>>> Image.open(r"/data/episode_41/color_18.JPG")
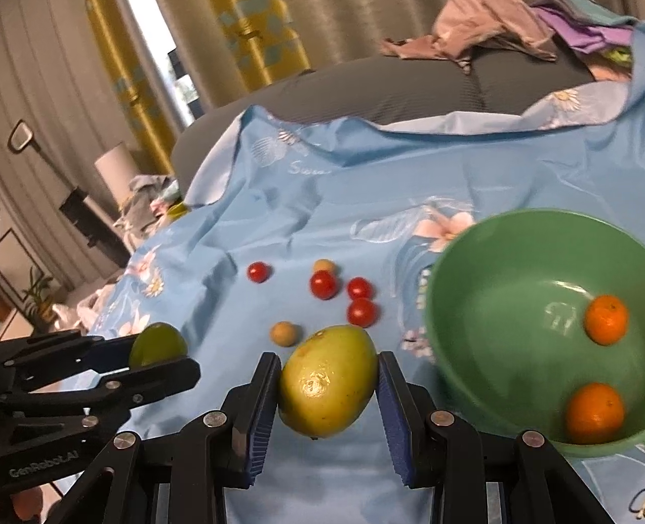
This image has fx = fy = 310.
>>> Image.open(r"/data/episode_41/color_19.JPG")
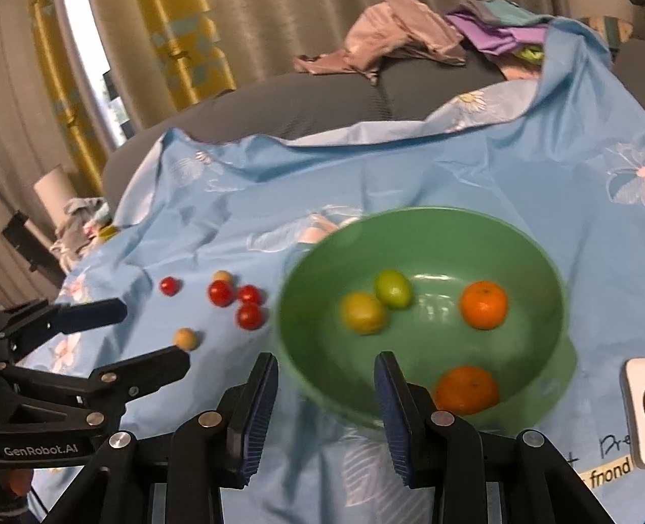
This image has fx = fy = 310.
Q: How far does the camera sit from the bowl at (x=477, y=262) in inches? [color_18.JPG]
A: 9.5
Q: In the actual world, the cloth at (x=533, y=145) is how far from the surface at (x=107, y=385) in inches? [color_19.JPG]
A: 25.7
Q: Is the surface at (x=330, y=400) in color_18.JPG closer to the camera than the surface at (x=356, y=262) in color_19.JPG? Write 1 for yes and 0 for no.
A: 1
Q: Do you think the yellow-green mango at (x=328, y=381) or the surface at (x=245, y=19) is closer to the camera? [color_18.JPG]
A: yellow-green mango at (x=328, y=381)
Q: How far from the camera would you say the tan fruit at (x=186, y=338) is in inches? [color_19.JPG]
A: 12.2
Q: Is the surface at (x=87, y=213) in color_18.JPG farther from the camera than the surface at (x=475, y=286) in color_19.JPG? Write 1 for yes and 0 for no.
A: 1
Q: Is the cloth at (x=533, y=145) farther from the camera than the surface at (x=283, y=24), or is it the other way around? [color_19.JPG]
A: surface at (x=283, y=24)
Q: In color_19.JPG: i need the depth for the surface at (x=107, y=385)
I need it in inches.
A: 3.8
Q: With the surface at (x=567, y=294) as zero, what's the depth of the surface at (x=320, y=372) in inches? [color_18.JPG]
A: -4.7
